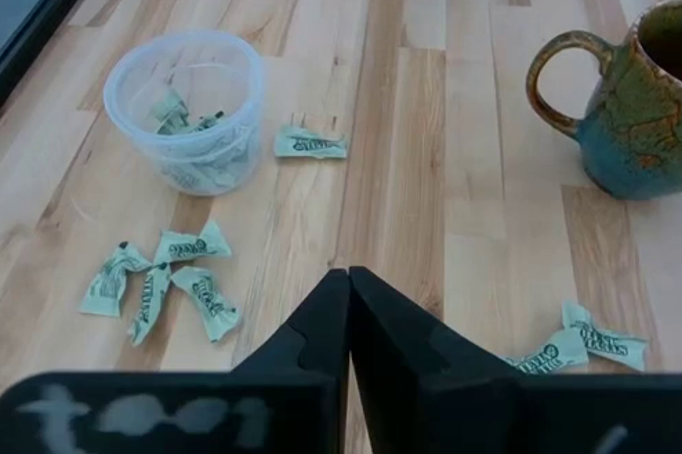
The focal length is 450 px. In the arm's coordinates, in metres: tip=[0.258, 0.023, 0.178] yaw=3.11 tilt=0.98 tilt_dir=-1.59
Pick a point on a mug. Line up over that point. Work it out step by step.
Mug: pixel (667, 116)
Going straight down, the gripper lands at: (335, 429)
Gap right in the image ≈ 0.192 m
Gap up in the image ≈ 0.143 m
Image right, in the arm's axes = (cos(yaw), sin(yaw)) = (cos(3.11), sin(3.11)) = (-1.000, 0.032)
Image up, in the arm's axes = (-sin(yaw), cos(yaw)) = (-0.032, -1.000)
Move = gap right × image right + gap up × image up = 0.192 × (-1.000, 0.032) + 0.143 × (-0.032, -1.000) = (-0.197, -0.137) m
Goal = tip + move = (0.258, 0.023) + (-0.197, -0.137) = (0.061, -0.114) m
Length of the move = √((-0.197)² + (-0.137)²) = 0.240 m
Lined up to begin with (within 0.02 m)? 0.240 ≥ 0.02, so no
